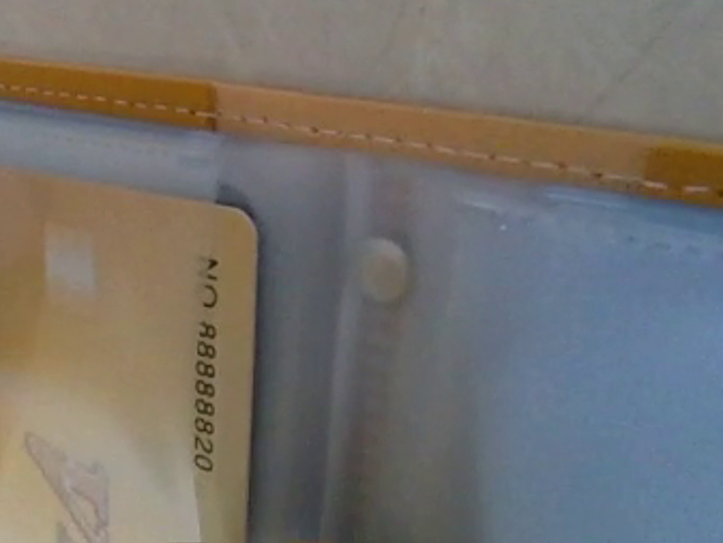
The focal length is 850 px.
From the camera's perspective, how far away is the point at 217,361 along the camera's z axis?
0.10 meters

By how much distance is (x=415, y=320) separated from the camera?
85 mm

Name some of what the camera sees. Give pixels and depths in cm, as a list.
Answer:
- pale credit card (89,376): 10.9 cm

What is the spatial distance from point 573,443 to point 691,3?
3.8 centimetres

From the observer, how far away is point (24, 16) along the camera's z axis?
0.332 feet

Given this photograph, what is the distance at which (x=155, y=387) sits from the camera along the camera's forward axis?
0.10 m

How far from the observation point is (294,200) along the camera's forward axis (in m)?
0.09

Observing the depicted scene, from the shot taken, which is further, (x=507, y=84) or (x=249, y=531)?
(x=249, y=531)

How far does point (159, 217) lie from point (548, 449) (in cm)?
4.8

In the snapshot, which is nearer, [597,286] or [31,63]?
[597,286]

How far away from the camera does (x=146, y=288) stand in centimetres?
10.0

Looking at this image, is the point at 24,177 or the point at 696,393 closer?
the point at 696,393

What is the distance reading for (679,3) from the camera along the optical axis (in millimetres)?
69

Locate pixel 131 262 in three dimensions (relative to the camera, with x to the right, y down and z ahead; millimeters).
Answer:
(-28, -1, 100)

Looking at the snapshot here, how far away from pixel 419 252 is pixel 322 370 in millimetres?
18

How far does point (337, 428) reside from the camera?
9.3 cm

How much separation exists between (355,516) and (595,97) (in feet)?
0.17

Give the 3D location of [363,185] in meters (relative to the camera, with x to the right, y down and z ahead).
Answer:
(0.000, -0.009, 0.085)
